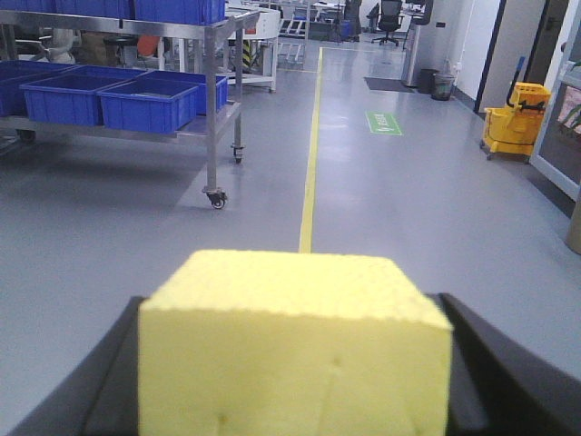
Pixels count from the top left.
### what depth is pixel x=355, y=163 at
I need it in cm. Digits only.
296.7

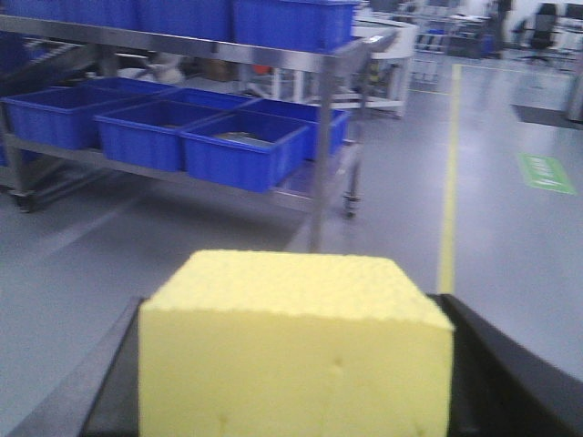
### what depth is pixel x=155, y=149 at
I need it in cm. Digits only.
166.7

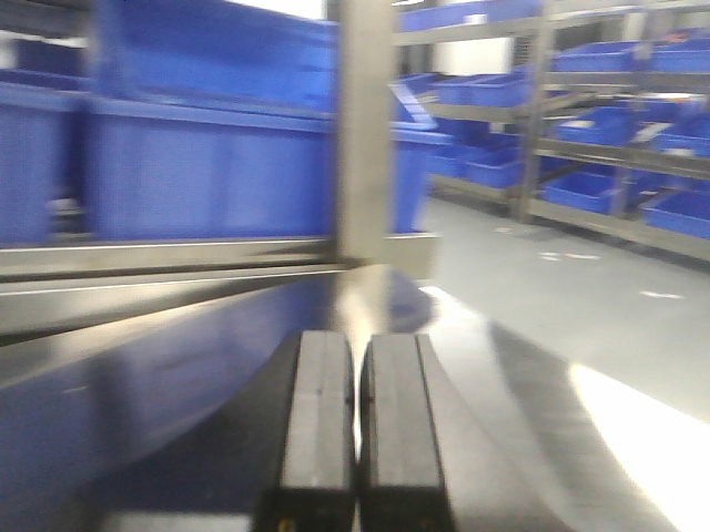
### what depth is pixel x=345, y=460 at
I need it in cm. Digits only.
7.7

